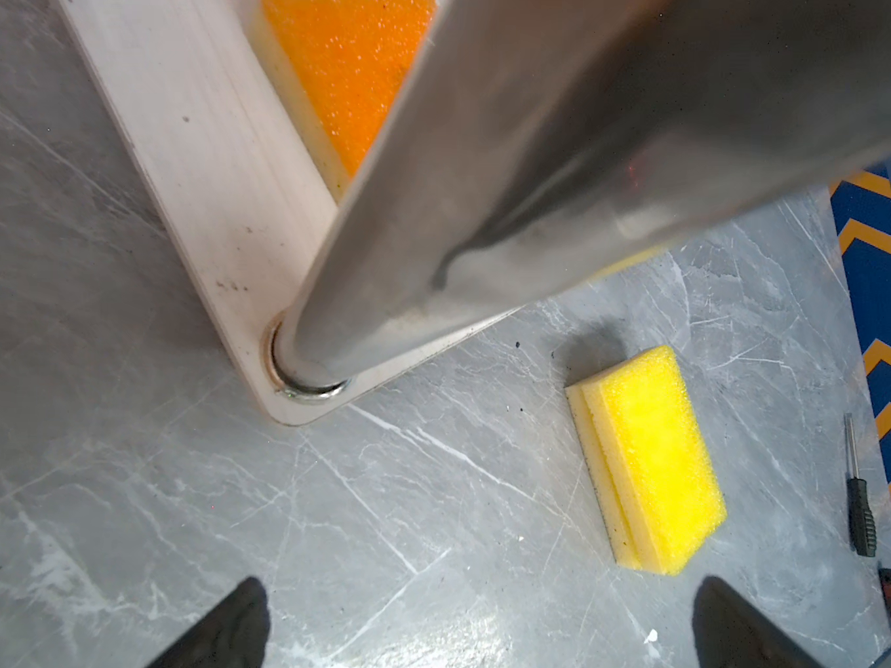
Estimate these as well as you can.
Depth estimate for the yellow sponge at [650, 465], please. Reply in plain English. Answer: I'd estimate 26.5 centimeters.
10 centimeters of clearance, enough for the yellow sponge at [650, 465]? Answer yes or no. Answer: yes
